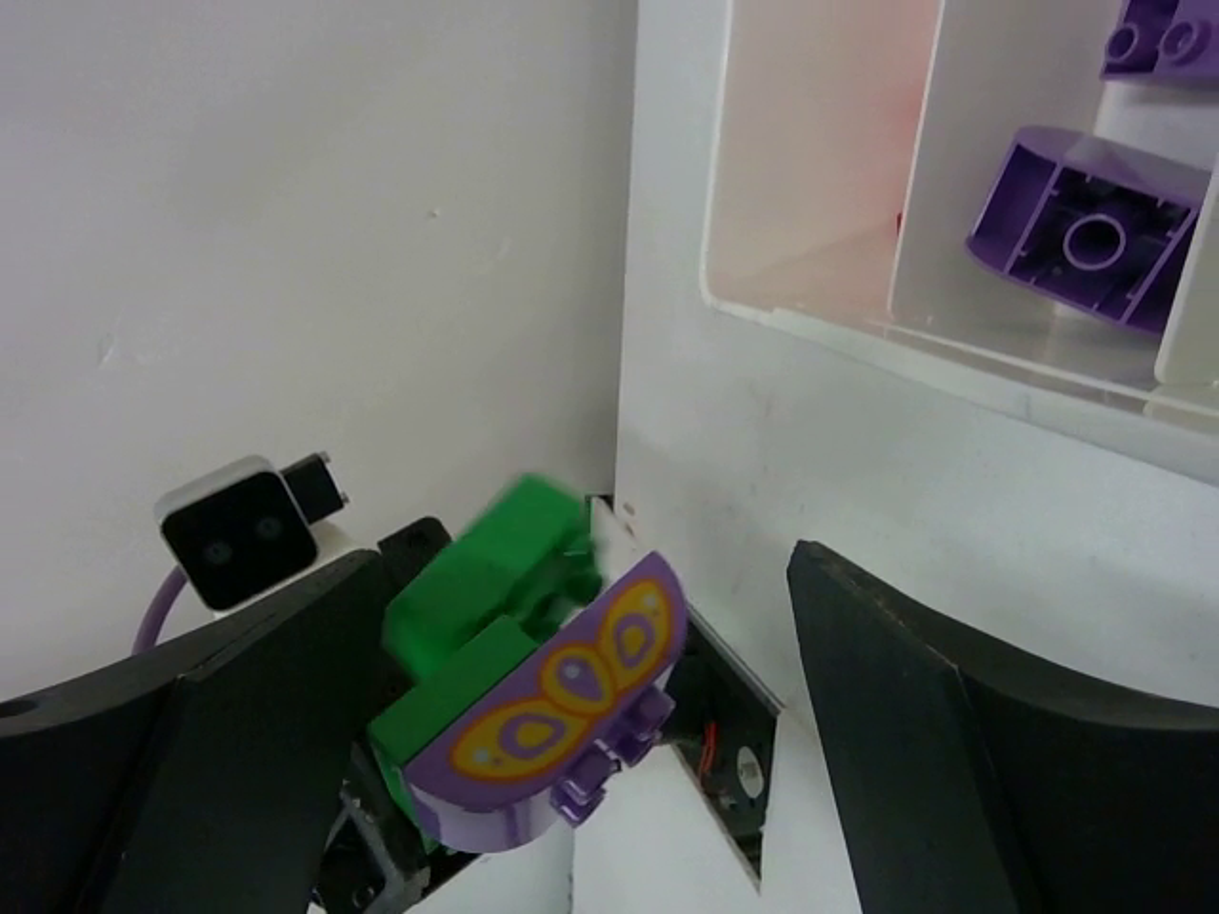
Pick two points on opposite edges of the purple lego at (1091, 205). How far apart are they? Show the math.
Physical size ≈ 4.1 cm
Opposite edges: (1060, 300), (1112, 143)
Size in pixels = √((1112 − 1060)² + (300 − 143)²) = 165 px
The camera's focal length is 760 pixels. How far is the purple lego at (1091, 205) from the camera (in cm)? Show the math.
Depth = focal length × physical size / size in pixels = 760 × 4.1 / 165 = 18.9 cm
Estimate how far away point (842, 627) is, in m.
0.12
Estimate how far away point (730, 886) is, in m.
0.49
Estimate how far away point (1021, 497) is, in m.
0.26
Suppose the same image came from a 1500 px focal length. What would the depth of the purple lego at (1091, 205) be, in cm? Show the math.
Depth = focal length × physical size / size in pixels = 1500 × 4.1 / 165 = 37.3 cm
